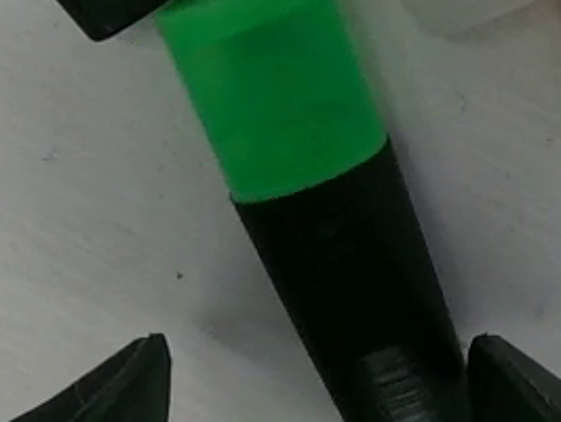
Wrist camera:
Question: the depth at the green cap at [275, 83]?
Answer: 12.0cm.

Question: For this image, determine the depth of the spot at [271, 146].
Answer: 12.5cm.

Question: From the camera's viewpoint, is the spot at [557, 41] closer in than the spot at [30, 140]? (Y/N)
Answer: Y.

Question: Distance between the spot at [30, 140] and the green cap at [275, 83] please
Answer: 5.3cm.

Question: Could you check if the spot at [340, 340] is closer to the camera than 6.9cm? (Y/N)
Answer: N.

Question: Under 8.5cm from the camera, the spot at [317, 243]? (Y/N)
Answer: N.

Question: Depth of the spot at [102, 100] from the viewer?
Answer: 14.5cm.

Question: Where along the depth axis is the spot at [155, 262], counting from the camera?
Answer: 16.0cm.

